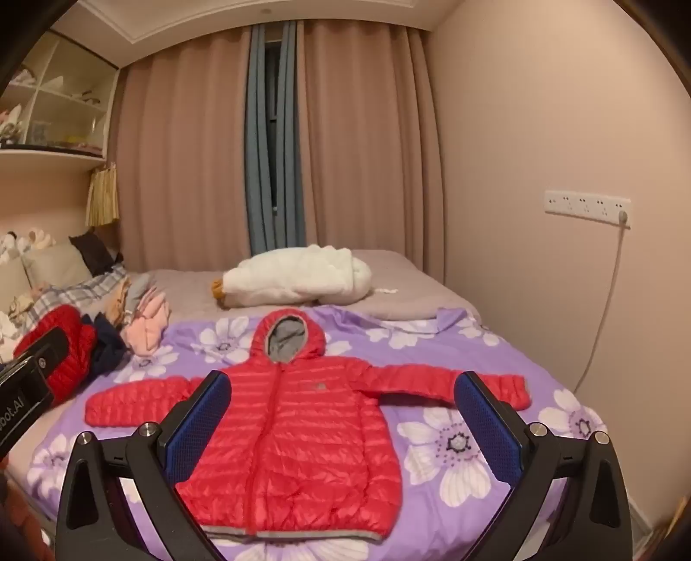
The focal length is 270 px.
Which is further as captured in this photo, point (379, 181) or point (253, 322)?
point (379, 181)

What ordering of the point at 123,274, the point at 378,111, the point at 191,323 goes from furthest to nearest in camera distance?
the point at 378,111 → the point at 123,274 → the point at 191,323

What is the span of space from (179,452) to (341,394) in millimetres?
517

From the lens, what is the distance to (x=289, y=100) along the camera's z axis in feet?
4.262

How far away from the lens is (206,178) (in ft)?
4.591

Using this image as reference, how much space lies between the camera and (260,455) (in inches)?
14.56

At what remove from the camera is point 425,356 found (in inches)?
26.98

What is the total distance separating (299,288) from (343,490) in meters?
0.683

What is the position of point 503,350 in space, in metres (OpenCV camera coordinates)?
(0.443, 0.148, 0.640)

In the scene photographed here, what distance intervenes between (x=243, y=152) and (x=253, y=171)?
15.3 cm

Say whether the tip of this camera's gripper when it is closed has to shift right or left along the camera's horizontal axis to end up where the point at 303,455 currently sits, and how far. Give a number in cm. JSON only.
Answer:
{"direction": "left", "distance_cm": 7.1}

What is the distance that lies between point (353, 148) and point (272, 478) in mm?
1650

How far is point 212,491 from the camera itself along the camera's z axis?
11.01 inches

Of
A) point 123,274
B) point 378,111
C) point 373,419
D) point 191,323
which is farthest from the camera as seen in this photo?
point 378,111

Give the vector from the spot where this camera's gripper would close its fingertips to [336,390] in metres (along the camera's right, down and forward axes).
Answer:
(-0.018, 0.170, 0.442)

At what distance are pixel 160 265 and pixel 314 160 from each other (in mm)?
1234

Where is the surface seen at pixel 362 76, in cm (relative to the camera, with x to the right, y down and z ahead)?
(11.9, -144.5, 130.0)

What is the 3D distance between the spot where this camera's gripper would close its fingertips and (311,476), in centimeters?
34.0

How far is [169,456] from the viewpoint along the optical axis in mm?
61

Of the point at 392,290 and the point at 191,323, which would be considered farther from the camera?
the point at 392,290

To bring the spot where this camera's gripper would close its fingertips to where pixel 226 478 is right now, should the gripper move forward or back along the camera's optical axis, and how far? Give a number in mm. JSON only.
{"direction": "forward", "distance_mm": 179}

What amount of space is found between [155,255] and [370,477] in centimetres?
182.9

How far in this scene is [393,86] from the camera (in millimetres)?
1343

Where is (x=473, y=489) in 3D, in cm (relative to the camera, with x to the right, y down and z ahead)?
(20.2, 30.0, 30.0)

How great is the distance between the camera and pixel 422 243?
1.681 m

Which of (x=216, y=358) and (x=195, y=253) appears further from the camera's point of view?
(x=195, y=253)

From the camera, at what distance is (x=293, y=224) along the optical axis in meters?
1.553
